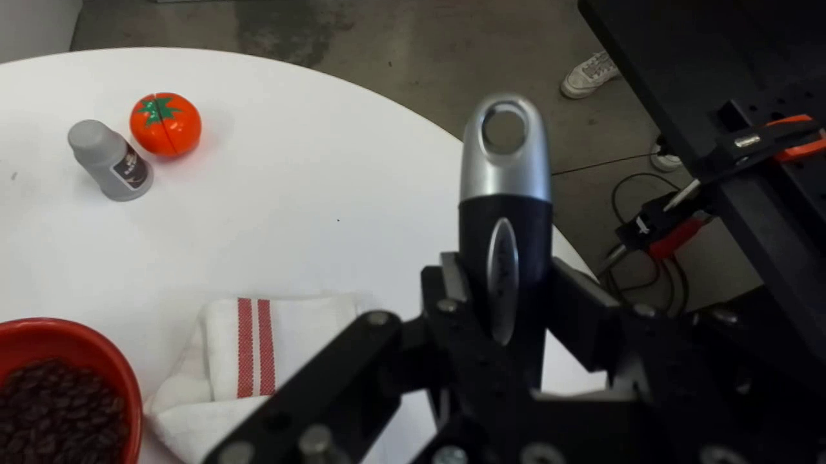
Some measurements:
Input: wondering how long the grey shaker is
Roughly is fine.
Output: about 8 centimeters
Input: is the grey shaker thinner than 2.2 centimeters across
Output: no
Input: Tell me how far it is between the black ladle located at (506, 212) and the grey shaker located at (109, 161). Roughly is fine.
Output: about 36 centimeters
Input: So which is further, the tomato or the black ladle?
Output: the tomato
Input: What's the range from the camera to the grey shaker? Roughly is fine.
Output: about 38 centimeters
